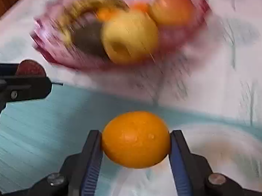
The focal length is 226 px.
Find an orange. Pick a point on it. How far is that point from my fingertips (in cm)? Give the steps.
Where the fingertips would meet: at (137, 139), depth ~ 12.9 cm
Orange: at (136, 139), depth ~ 10.5 cm
Forward = object depth - fingertip depth = 10.5 - 12.9 = -2.4 cm
Right of the fingertips ~ 0.0 cm
Down from the fingertips ~ -0.7 cm
Distance = sqrt(forward**2 + right**2 + down**2) = sqrt((-2.4)**2 + 0.0**2 + (-0.7)**2) = 2.5 cm
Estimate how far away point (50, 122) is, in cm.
29.6
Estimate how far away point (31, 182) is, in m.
0.240
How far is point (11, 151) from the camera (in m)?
0.272
